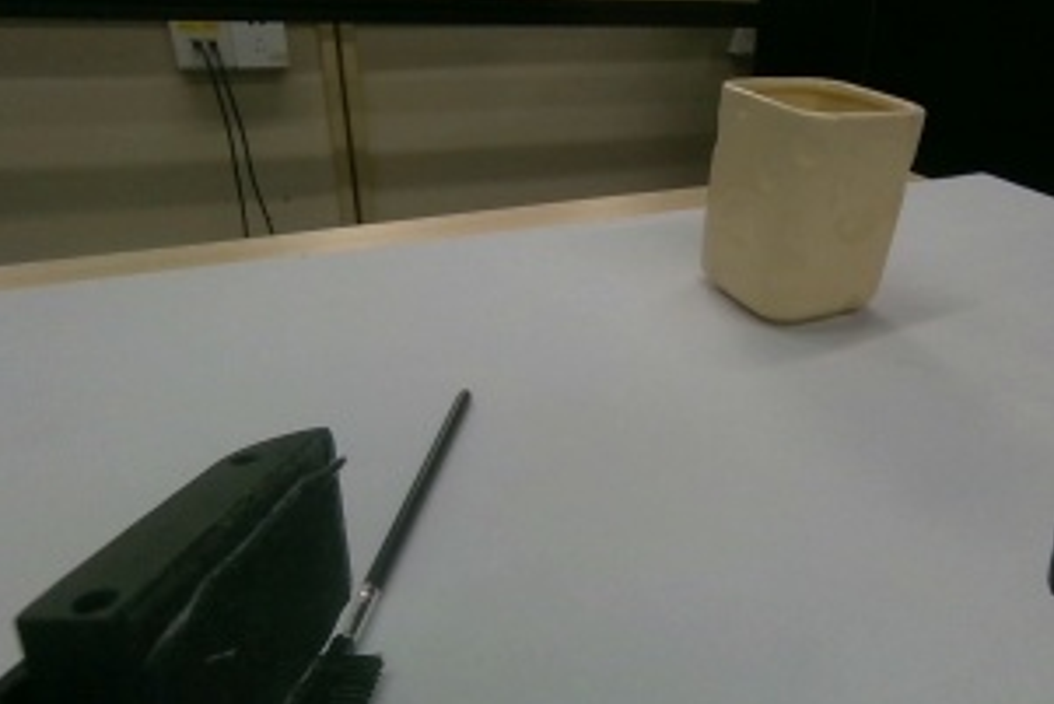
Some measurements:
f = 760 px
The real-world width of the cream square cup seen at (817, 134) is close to 3.9 inches.
